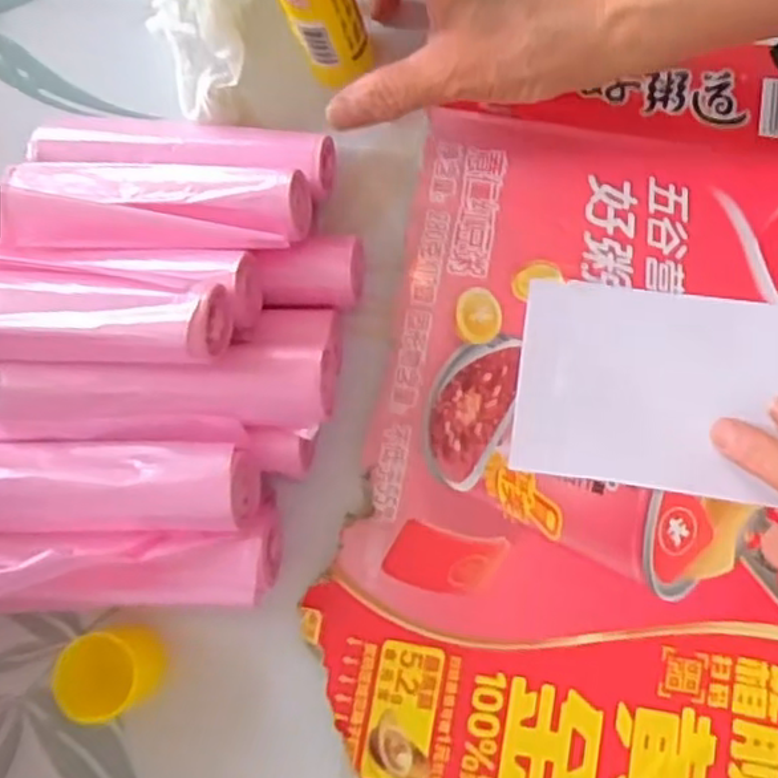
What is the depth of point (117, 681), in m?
0.292
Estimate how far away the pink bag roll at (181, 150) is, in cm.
35.6
